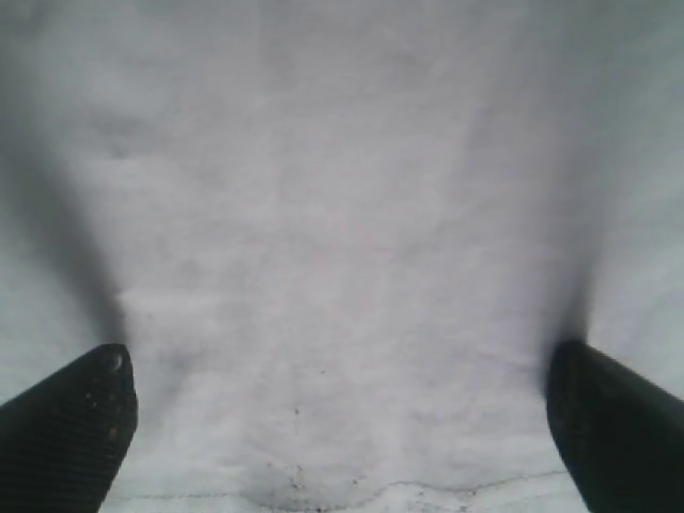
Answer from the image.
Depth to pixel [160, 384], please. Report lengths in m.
around 0.137 m
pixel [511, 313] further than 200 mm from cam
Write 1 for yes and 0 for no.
0
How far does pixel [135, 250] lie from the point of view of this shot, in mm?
around 120 mm
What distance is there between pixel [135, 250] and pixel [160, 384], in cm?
around 3.9 cm
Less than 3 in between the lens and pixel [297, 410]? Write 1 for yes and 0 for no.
0
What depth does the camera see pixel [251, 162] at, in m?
around 0.109 m
